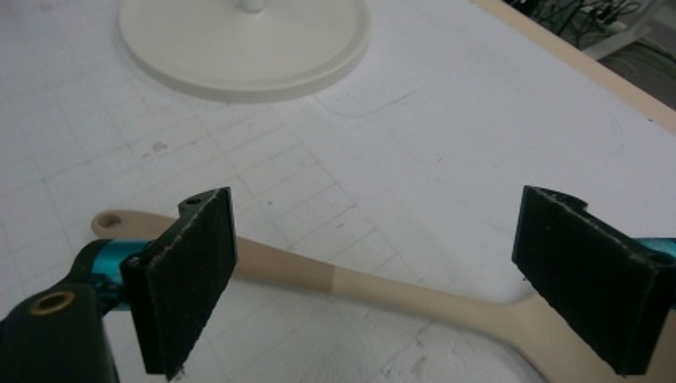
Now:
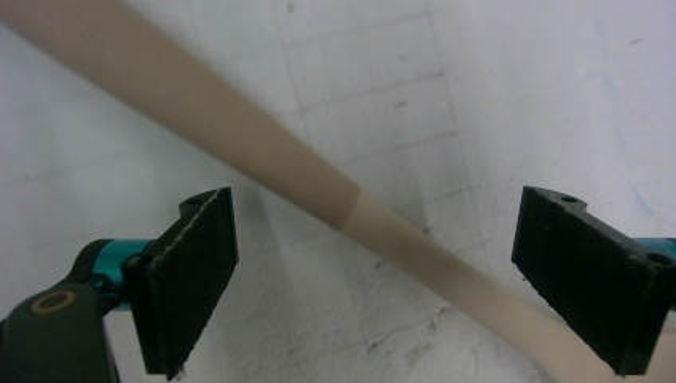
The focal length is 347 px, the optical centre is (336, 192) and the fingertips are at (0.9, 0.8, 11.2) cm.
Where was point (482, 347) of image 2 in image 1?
[458, 346]
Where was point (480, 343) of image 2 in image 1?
[456, 344]
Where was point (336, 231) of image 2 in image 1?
[328, 296]
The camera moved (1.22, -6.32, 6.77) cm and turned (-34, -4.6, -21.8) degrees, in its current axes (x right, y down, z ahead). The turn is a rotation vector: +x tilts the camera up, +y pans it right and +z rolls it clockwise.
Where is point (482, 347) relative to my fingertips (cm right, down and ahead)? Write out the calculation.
Match in image 1: (458, 346)
Lens distortion: small
Without the rotation = (458, 346) rotated by (34, 4.6, 21.8) degrees = (452, 172)
Parallax in y = 172 - 347 = -175 px
Pixels from centre = 172 - 192 = -20 px
Depth = (focal length × move down - pixels from centre × move ahead) / parallax = (347 × (-6.32) - (-20) × 6.77) / (-175) = (-2193.04 - (-135.4)) / (-175) = -2057.64 / (-175) = 11.8 cm
Right of the camera = (x - centre x) × depth / focal length = (482 - 336) × 11.8 / 347 = 5.0 cm
Down from the camera = (y - centre y) × depth / focal length = (347 - 192) × 11.8 / 347 = 5.3 cm
Offset = (right, down, depth) - fingertips = (5.0, 5.3, 11.8) - (0.9, 0.8, 11.2) = (4.1, 4.5, 0.6) cm
If I closed now, would that point be between the fingertips? no
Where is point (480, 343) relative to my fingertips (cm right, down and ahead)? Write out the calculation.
Match in image 1: (456, 344)
Lens distortion: small
Without the rotation = (456, 344) rotated by (34, 4.6, 21.8) degrees = (451, 170)
Parallax in y = 170 - 343 = -173 px
Pixels from centre = 170 - 192 = -22 px
Depth = (focal length × move down - pixels from centre × move ahead) / parallax = (347 × (-6.32) - (-22) × 6.77) / (-173) = (-2193.04 - (-148.94)) / (-173) = -2044.1 / (-173) = 11.8 cm
Right of the camera = (x - centre x) × depth / focal length = (480 - 336) × 11.8 / 347 = 4.9 cm
Down from the camera = (y - centre y) × depth / focal length = (343 - 192) × 11.8 / 347 = 5.1 cm
Offset = (right, down, depth) - fingertips = (4.9, 5.1, 11.8) - (0.9, 0.8, 11.2) = (4.0, 4.3, 0.6) cm
If I closed now, would that point be between the fingertips? no
